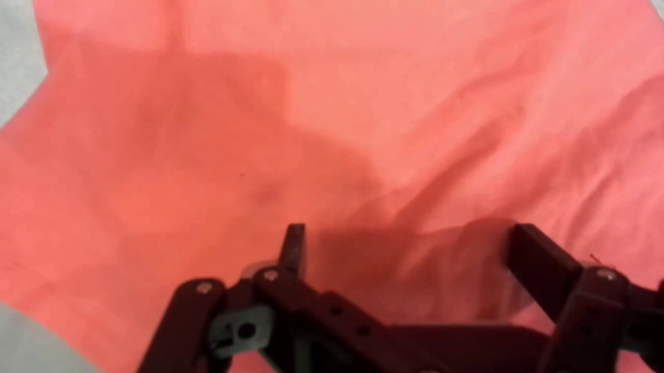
checking depth order, the surface at 577,246 or the surface at 42,234 nearer the camera?
surface at 42,234

what is distance of the surface at 531,109 to the camera
Report lengths in mm. Just the number.
168

Quick one: depth of the surface at 448,231 in mm? Just the number.
164

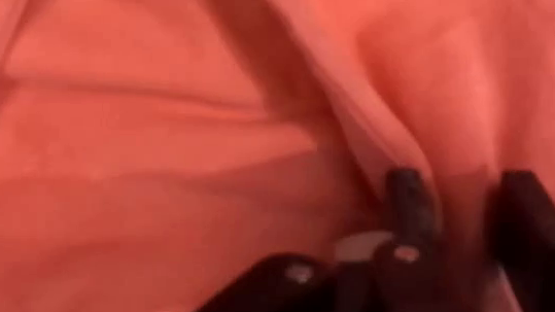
what is distance of the surface at 337,191 to the camera
Report lengths in mm. Just the number.
198

Quick one: depth of the surface at 114,70 in mm? Just the number.
184

